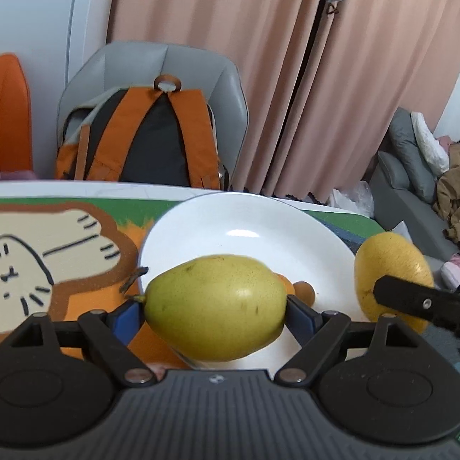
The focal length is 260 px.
1. For a 9.7 cm opening, is the green pear at [215, 307] narrow enough?
yes
2. Depth comparison between the green pear at [215, 307] and the white plate at [264, 229]: which is farther?
white plate
3. distance the white plate at [264, 229] and the green pear at [215, 307]
Measure in centimeters. Just the number.
17.2
4. For this photo, is the backpack at [130, 134] or the yellow pear at [386, 253] closer to the camera?
yellow pear
5. Give an estimate of the distance between the backpack at [130, 134] and the yellow pear at [386, 253]. Measure in centimeters. Just the number.
48.6
